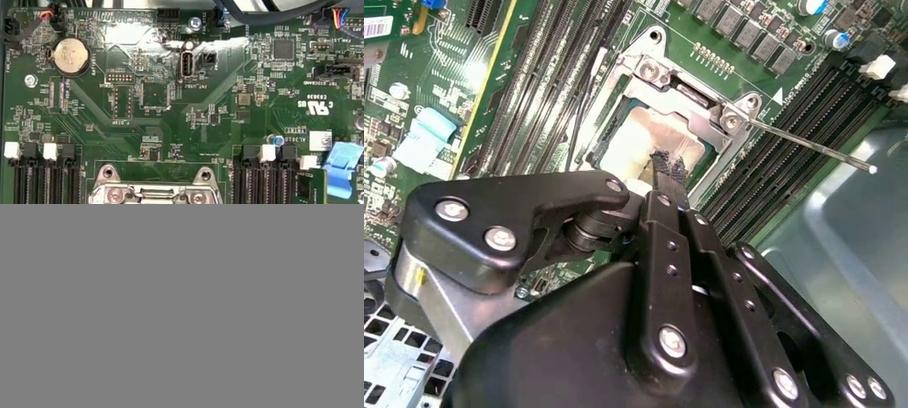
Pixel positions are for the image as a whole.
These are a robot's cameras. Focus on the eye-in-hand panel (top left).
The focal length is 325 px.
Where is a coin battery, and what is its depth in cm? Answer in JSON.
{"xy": [72, 56], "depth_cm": 18.2}
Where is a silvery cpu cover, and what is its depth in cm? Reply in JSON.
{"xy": [149, 196], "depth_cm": 17.9}
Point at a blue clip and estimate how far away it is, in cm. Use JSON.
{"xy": [340, 170], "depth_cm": 18.1}
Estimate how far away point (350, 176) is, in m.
0.183
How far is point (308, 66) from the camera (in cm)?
18.6
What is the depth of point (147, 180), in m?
0.185
